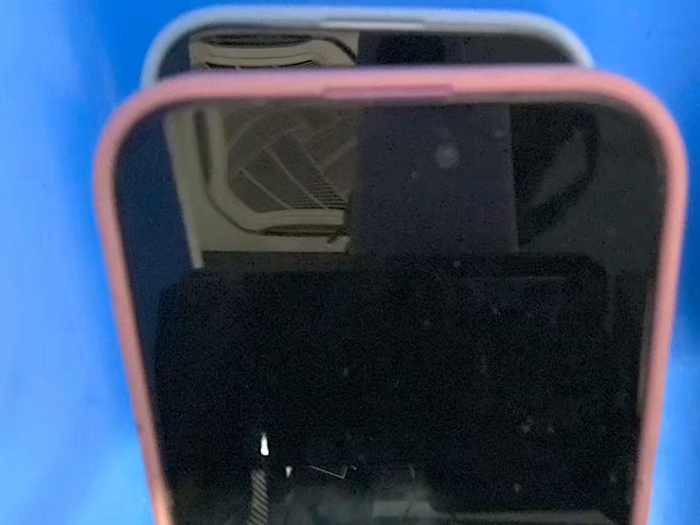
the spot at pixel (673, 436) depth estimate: 11.9 cm
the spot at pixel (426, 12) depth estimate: 9.4 cm
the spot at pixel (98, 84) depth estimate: 10.2 cm
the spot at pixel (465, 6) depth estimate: 9.4 cm
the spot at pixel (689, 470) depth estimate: 12.1 cm
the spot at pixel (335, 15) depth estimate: 9.4 cm
